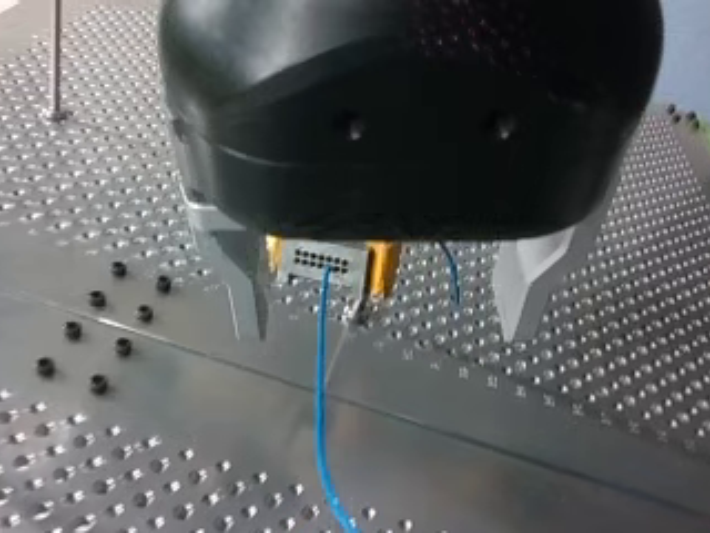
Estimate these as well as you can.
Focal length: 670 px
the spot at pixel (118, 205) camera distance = 19.3 in
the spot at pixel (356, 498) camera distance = 13.9 in
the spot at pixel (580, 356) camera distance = 19.8 in
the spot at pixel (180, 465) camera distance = 13.4 in
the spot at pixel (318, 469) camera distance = 14.2 in
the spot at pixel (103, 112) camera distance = 22.8 in
